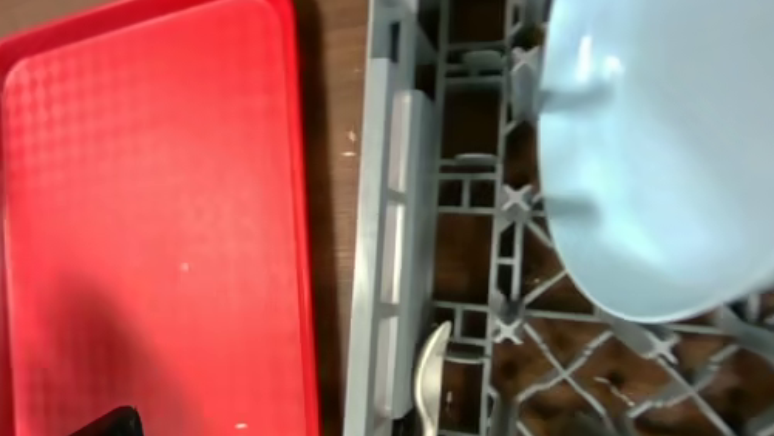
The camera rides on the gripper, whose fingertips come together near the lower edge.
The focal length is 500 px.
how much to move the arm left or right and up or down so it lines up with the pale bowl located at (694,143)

Right: 11.7 centimetres, then up: 3.4 centimetres.

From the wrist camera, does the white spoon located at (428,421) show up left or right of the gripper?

Right.

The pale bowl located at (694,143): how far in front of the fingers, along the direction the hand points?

9.6 centimetres.

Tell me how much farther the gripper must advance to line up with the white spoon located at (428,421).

12.7 centimetres.

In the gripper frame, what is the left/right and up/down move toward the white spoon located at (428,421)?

Right: 4.1 centimetres, then down: 11.6 centimetres.

